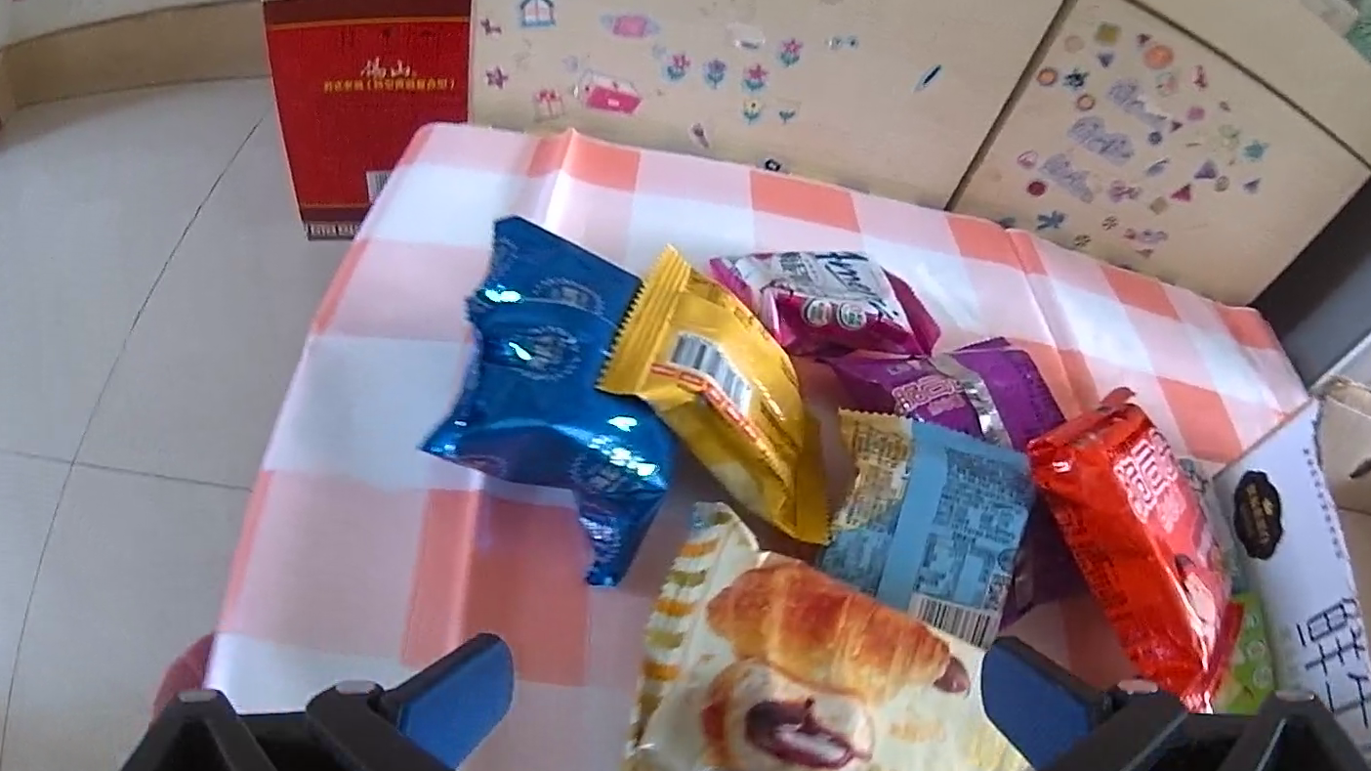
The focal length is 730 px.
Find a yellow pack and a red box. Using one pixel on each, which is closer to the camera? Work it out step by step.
Yellow pack: at (689, 350), depth: about 19.1 cm
Red box: at (364, 15), depth: about 39.6 cm
Compare the depths: 19.1 < 39.6
Closer to the camera: yellow pack
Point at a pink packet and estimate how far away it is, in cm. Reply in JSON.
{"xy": [819, 301], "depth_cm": 24.4}
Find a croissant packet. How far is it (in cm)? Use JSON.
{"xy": [782, 676], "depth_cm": 16.2}
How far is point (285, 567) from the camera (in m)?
0.181
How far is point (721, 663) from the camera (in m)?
0.164
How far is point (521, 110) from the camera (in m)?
0.318
